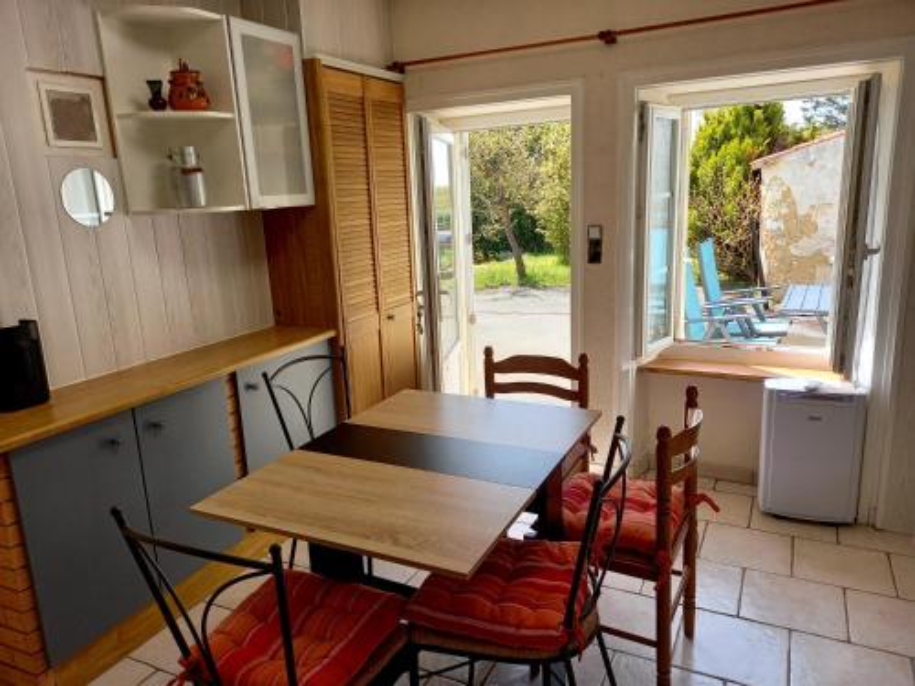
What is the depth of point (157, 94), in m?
2.49
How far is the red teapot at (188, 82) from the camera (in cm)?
249.8
